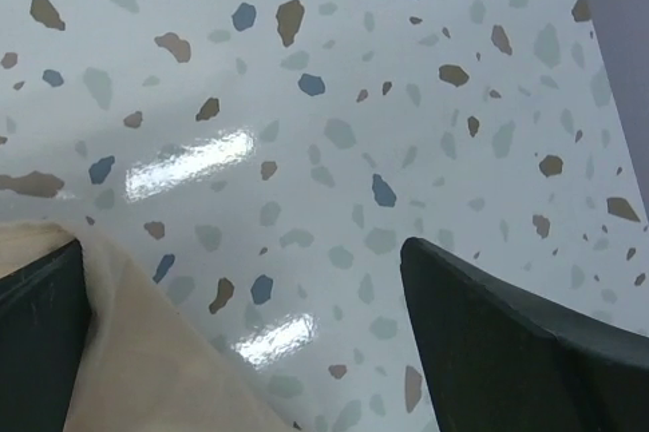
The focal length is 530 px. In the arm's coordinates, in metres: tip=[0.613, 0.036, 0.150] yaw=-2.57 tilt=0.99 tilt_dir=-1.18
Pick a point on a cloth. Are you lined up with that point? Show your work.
Cloth: pixel (150, 421)
Where the gripper would land, going straight down: (185, 243)
Error right in the image ≈ -0.016 m
Error up in the image ≈ -0.086 m
Image right, in the arm's axes = (cos(yaw), sin(yaw)) = (cos(-2.57), sin(-2.57)) = (-0.841, -0.541)
Image up, in the arm's axes = (-sin(yaw), cos(yaw)) = (0.541, -0.841)
Move = error right · image right + error up · image up = -0.016 · (-0.841, -0.541) + (-0.086) · (0.541, -0.841) = (-0.033, 0.081) m
Goal = tip + move = (0.613, 0.036) + (-0.033, 0.081) = (0.580, 0.117) m
Distance to move = √((-0.033)² + 0.081²) = 0.087 m
Lined up (within 0.02 m)? 0.087 ≥ 0.02, so no
